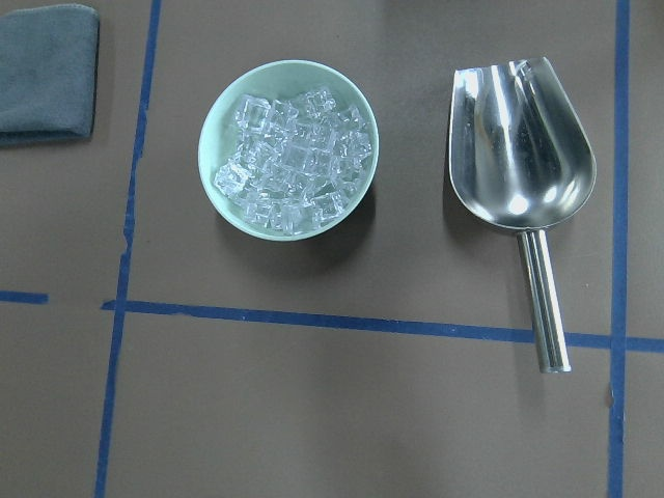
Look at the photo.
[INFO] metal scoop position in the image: x=519, y=144
